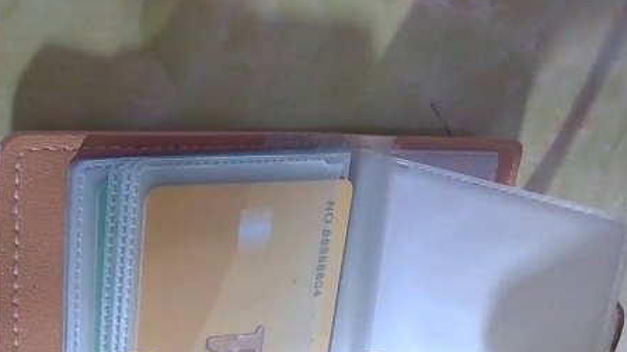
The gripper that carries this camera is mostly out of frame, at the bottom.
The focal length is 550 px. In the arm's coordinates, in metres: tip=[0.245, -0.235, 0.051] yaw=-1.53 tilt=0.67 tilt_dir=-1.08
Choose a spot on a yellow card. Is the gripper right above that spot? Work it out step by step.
Yellow card: pixel (240, 258)
Spot straight below the gripper: (186, 291)
Gap right in the image ≈ 0.013 m
Gap up in the image ≈ 0.004 m
Image right, in the arm's axes = (cos(yaw), sin(yaw)) = (cos(-1.53), sin(-1.53)) = (0.041, -0.999)
Image up, in the arm's axes = (-sin(yaw), cos(yaw)) = (0.999, 0.041)
Move = gap right × image right + gap up × image up = 0.013 × (0.041, -0.999) + 0.004 × (0.999, 0.041) = (0.005, -0.013) m
New position = tip + move = (0.245, -0.235) + (0.005, -0.013) = (0.250, -0.248) m
Distance to move = √(0.005² + (-0.013)²) = 0.014 m
Lined up (within 0.02 m)? 0.014 < 0.02, so yes
